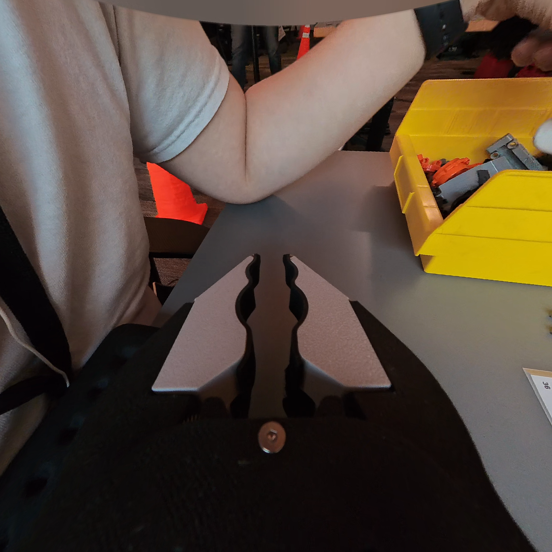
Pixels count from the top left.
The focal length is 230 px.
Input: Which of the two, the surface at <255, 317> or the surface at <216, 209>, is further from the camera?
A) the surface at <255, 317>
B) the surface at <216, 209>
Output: B) the surface at <216, 209>
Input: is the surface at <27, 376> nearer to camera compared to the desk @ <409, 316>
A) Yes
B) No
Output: A) Yes
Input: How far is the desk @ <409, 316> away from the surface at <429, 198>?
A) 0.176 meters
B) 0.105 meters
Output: B) 0.105 meters
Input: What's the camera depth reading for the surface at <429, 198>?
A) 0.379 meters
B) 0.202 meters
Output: B) 0.202 meters
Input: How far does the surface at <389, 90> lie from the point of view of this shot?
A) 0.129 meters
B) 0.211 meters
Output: B) 0.211 meters
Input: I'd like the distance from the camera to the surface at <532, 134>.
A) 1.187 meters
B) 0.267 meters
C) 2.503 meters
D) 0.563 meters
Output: B) 0.267 meters
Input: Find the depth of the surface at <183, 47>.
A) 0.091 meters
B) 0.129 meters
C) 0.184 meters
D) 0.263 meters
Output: C) 0.184 meters
